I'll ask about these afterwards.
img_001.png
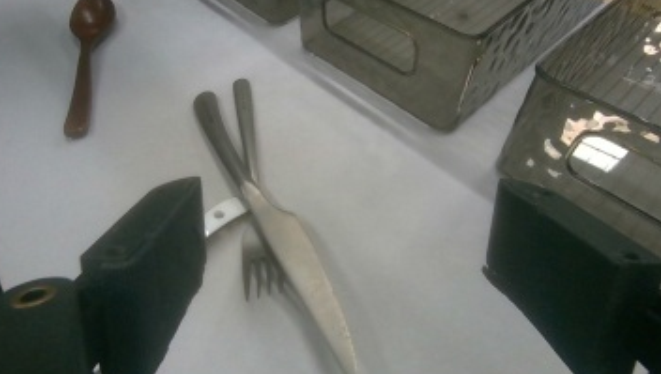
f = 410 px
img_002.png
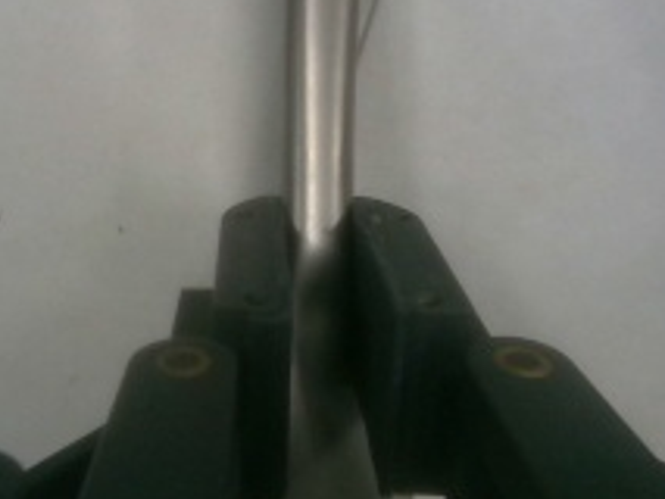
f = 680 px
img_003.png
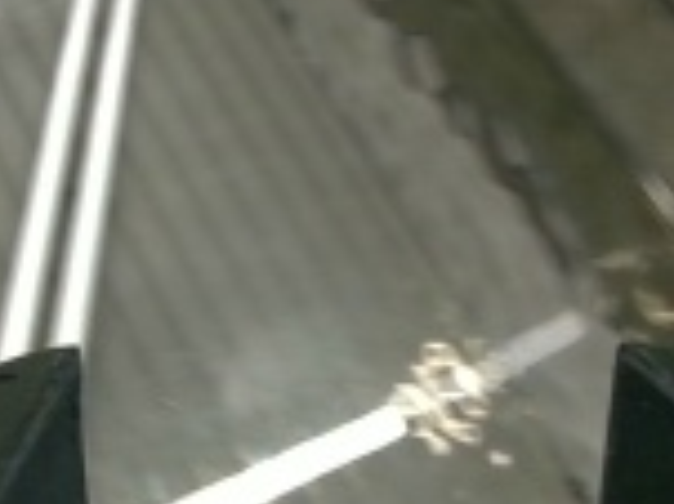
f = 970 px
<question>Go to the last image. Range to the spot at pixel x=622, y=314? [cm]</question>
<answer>Maybe 25.5 centimetres.</answer>
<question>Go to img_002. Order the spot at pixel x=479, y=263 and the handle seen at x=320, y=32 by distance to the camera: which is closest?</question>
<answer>Going with the handle seen at x=320, y=32.</answer>
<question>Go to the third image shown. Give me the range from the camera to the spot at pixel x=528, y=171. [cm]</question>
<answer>The depth is 27.3 centimetres.</answer>
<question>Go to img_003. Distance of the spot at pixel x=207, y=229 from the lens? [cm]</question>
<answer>About 24.3 centimetres from the camera.</answer>
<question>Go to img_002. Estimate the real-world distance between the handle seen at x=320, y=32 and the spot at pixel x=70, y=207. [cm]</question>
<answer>About 5.8 centimetres apart.</answer>
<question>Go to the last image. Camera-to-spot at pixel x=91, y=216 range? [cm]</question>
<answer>Estimated at 23.4 centimetres.</answer>
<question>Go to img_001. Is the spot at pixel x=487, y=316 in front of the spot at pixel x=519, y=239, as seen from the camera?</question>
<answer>No.</answer>
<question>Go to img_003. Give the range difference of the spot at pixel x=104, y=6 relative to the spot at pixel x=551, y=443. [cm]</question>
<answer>3.8 centimetres farther.</answer>
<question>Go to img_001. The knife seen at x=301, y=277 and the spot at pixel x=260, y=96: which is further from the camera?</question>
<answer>The spot at pixel x=260, y=96, by depth.</answer>
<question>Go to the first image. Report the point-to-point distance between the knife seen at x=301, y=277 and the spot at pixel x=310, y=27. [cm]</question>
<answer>Around 20.1 centimetres.</answer>
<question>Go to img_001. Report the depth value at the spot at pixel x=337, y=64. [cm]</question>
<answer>31.9 centimetres.</answer>
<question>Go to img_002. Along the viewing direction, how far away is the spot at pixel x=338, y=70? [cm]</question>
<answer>About 9.4 centimetres.</answer>
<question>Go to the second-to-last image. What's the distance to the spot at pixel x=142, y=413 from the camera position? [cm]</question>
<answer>I'd say 5.9 centimetres.</answer>
